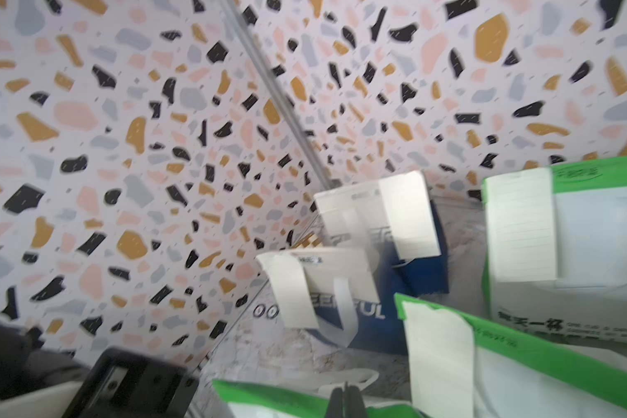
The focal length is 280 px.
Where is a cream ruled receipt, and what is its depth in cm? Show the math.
Pixel: (521, 213)
Edges: (517, 171), (524, 281)
Apparent size = sqrt((524 - 517)**2 + (281 - 171)**2) = 110 px
Physical size ~ 13.7 cm
Distance = focal length * physical size / apparent size = 280 * 13.7 / 110 = 34.9 cm
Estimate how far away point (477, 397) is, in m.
0.277
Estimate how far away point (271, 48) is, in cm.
72.5
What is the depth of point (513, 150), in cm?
56.4
